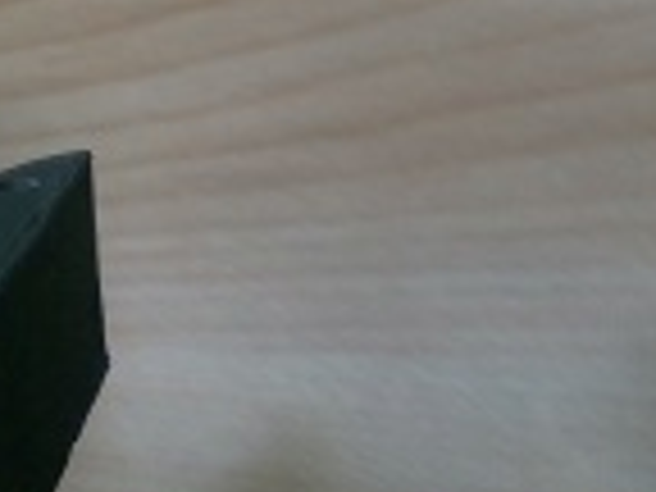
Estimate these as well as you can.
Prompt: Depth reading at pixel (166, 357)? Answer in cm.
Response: Approx. 13.3 cm.

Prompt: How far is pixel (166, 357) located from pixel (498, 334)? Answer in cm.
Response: Approx. 4.4 cm.

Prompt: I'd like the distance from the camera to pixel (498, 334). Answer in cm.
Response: Approx. 12.3 cm.

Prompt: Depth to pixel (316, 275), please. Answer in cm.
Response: Approx. 13.3 cm.

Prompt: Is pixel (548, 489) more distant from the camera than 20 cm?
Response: No.

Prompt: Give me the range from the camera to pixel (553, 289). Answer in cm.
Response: Approx. 12.4 cm.

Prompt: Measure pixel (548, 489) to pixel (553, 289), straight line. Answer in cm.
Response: Approx. 2.4 cm.

